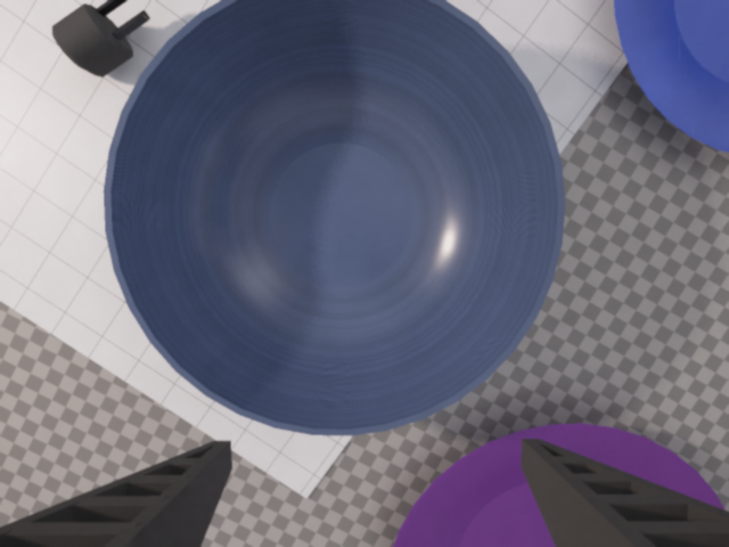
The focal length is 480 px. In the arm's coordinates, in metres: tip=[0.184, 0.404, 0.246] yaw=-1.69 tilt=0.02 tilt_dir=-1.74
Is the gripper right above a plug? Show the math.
Plug: at (97, 37)
Where the gripper would land: (367, 314)
Error right in the image ≈ -0.122 m
Error up in the image ≈ 0.136 m
Image right, in the arm's axes = (cos(yaw), sin(yaw)) = (cos(-1.69), sin(-1.69)) = (-0.119, -0.993)
Image up, in the arm's axes = (-sin(yaw), cos(yaw)) = (0.993, -0.119)
Move = error right * image right + error up * image up = -0.122 * (-0.119, -0.993) + 0.136 * (0.993, -0.119) = (0.150, 0.105) m
Target = tip + move = (0.184, 0.404) + (0.150, 0.105) = (0.334, 0.509) m
Length of the move = sqrt(0.150^2 + 0.105^2) = 0.183 m
Lined up (within 0.02 m)? 0.183 >= 0.02, so no
